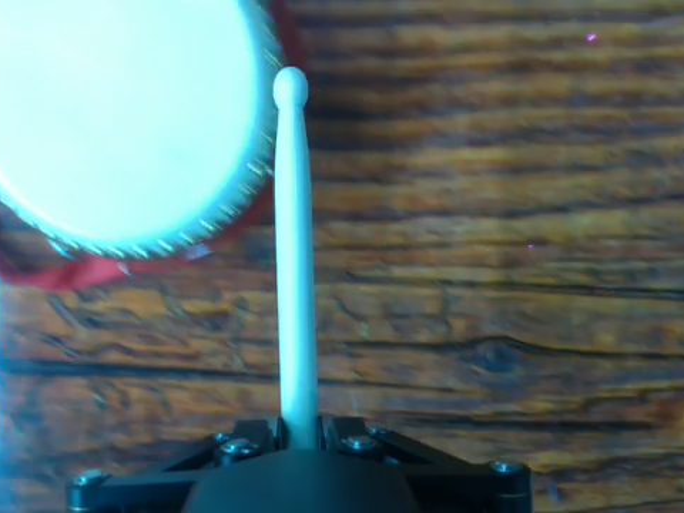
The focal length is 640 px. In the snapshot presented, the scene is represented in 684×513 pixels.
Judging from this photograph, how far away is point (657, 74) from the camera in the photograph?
1.361 ft

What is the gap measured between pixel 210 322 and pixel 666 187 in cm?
31.2

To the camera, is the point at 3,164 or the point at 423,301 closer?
the point at 3,164

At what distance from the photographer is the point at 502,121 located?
16.44 inches

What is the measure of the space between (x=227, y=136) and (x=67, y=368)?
23.4 cm

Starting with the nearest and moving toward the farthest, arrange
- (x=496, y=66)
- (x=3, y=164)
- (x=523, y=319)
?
(x=3, y=164)
(x=496, y=66)
(x=523, y=319)

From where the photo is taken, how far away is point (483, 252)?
432 mm

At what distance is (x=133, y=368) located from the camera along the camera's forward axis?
0.440 metres

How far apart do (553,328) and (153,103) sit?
296mm

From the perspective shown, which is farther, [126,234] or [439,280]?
[439,280]

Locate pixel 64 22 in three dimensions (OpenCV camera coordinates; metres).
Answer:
(-0.129, -0.109, 0.294)

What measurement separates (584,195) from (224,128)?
0.247 meters

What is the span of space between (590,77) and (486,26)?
0.073 metres

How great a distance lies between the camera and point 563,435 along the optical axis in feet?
1.485

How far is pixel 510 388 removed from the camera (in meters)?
0.447

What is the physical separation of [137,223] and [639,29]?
326mm

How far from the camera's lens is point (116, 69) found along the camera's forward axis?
0.297 m

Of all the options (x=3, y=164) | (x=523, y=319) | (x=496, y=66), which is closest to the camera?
(x=3, y=164)

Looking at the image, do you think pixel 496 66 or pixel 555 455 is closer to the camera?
pixel 496 66

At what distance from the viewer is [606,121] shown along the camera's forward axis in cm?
41.9

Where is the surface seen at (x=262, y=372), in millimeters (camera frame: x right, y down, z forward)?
(-55, 80, 442)

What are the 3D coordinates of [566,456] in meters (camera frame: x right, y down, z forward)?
(0.154, 0.138, 0.455)

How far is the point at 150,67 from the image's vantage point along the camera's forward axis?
0.297m
